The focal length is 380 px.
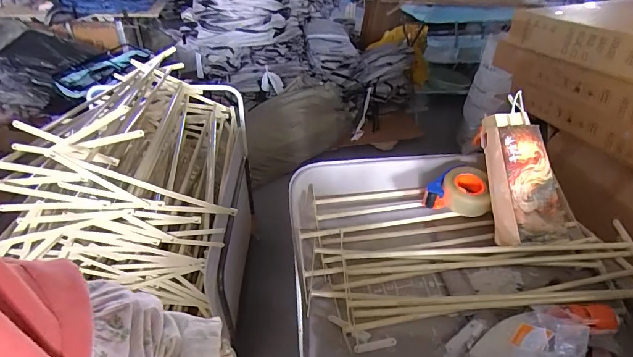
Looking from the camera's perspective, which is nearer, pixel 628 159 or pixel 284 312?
pixel 628 159

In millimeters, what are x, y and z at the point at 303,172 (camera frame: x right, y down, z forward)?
(-38, -17, 1063)

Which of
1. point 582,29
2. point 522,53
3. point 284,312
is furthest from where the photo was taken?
point 284,312

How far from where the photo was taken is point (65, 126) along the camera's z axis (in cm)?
165.4

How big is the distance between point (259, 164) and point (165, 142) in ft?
3.230

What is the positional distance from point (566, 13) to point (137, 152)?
1876 mm

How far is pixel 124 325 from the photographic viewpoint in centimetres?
31.0

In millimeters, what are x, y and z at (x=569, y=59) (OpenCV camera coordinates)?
(808, -380, 1203)

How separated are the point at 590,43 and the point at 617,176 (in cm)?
43.0

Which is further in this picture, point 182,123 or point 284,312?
point 284,312

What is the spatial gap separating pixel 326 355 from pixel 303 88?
2391 millimetres

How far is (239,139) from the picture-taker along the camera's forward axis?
180.7cm

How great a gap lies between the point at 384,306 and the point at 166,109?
1.321 meters

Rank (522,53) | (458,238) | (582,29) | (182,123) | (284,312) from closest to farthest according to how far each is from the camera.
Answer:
(458,238) < (582,29) < (522,53) < (182,123) < (284,312)

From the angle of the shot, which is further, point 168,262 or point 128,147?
point 128,147

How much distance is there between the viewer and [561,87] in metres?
1.292

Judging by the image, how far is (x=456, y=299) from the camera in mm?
807

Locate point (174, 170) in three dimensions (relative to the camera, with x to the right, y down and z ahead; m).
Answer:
(-0.686, -0.037, 1.821)

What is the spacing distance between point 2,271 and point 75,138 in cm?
77.9

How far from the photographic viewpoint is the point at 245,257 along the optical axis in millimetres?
2024

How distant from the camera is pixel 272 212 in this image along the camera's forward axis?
2.607 m

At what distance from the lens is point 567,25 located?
3.838ft

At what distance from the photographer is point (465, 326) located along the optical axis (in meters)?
0.802
